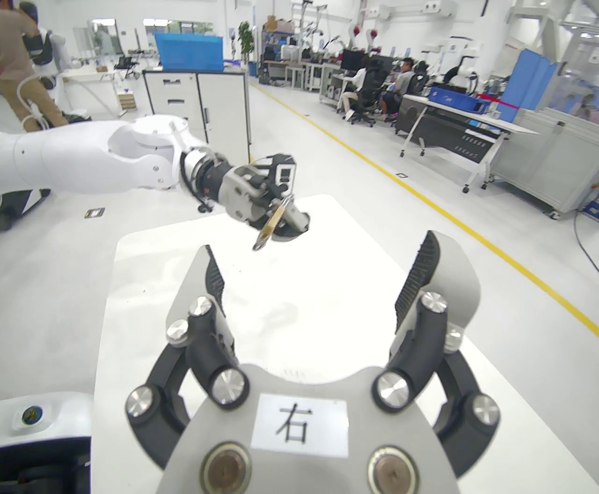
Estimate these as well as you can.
Q1. depth from camera for the point at (249, 56)
(Unit: feet) No need to be exact. Tell me briefly.
A1. Around 18ft.

Q2. Where along the depth axis is the point at (332, 123), counting from the camera (feet)? No need to be exact. Tell me briefly.
A2. Estimated at 13ft.

Q3. How far is the point at (460, 57) from where the picture was taken (feet)? No need to be exact. Tell me briefly.
A3. It's 10ft away.

Q4. Are the camera and the point at (477, 207) separated by more than 3ft? True or false?
A4. True

